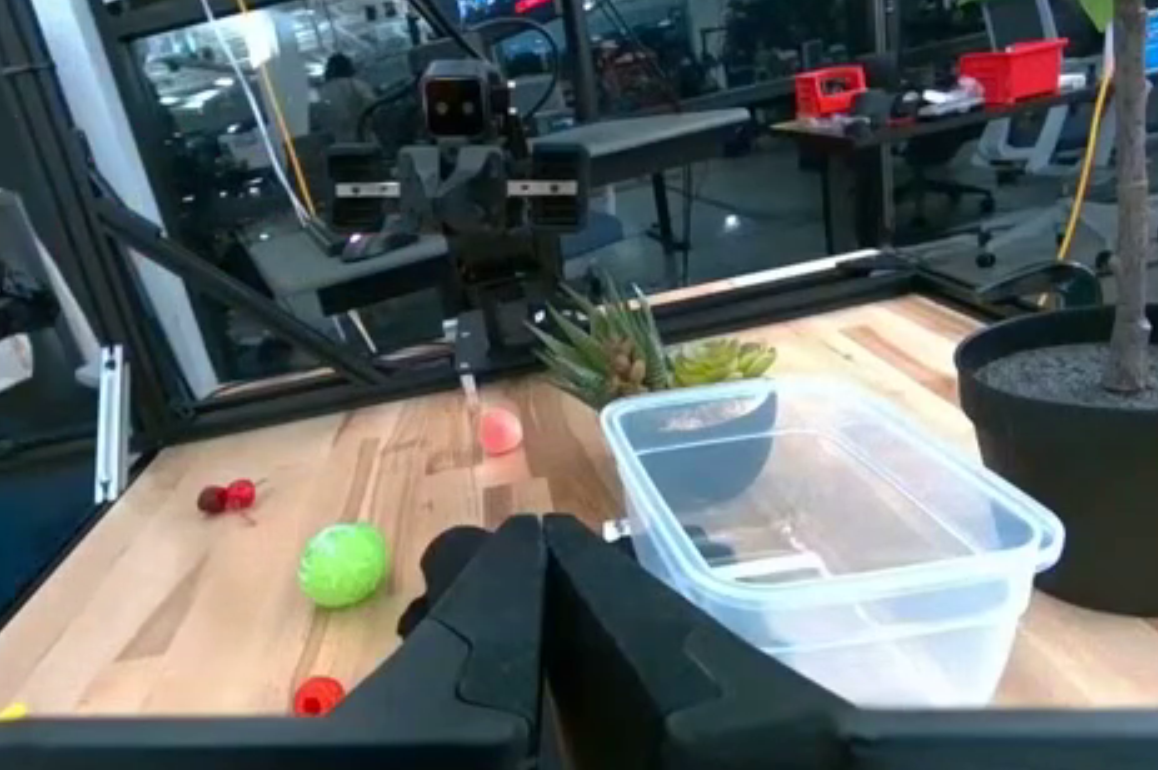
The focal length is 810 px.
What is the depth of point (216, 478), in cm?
68.5
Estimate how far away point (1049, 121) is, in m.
2.886
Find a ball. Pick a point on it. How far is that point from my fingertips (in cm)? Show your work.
Where the fingertips would meet: at (550, 546), depth ≈ 10.9 cm
Ball: at (346, 548), depth ≈ 44.6 cm
Ahead = object depth - fingertip depth = 44.6 - 10.9 = 33.7 cm
Right of the fingertips ≈ -7.9 cm
Down from the fingertips ≈ 5.8 cm
Total distance = sqrt(ahead^2 + right^2 + down^2) = sqrt(33.7^2 + (-7.9)^2 + 5.8^2) = 35.1 cm
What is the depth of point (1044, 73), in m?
2.231
